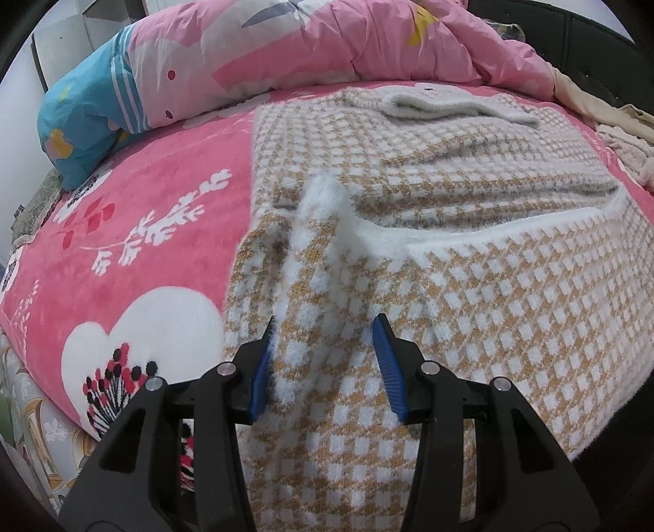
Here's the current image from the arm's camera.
What is the distance between the camera and the checked tan-and-white sweater at (450, 287)?
a) 4.3 cm b) 2.7 cm c) 11.0 cm d) 6.9 cm
Answer:
c
Which is further into the scene, the white fuzzy hem at (511, 229) or the pink blanket at (155, 229)?
a) the pink blanket b) the white fuzzy hem
Answer:
a
The rumpled pink quilt at (327, 45) — depth?
a) 52.3 cm b) 30.5 cm c) 17.8 cm
Answer:
b
For this image, is the camera closer to the surface at (404, 370) or not, when compared with the surface at (178, 71)?
a) Yes b) No
Answer:
a
What's the distance to the surface at (241, 205) from the camera position?
a) 19.2 cm b) 11.5 cm
Answer:
a
